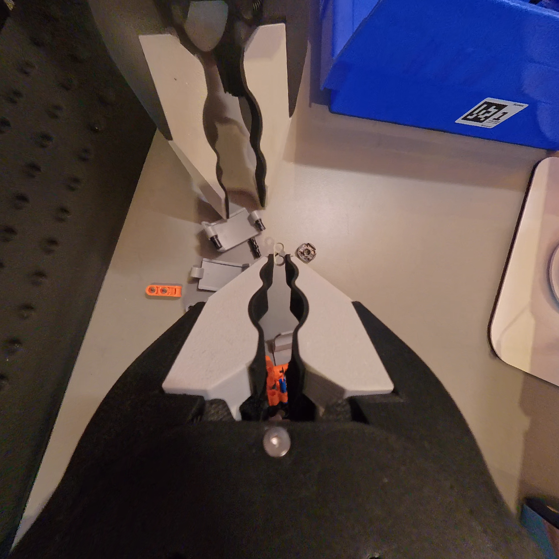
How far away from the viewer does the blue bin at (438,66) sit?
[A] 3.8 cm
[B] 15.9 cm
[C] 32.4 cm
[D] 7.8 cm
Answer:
B
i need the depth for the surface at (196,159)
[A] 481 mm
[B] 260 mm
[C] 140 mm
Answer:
C
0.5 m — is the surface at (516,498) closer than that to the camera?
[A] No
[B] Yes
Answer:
B
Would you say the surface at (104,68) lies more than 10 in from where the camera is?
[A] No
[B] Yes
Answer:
A
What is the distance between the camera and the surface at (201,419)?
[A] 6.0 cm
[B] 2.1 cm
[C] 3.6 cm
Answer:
A
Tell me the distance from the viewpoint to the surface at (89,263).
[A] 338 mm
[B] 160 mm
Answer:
B
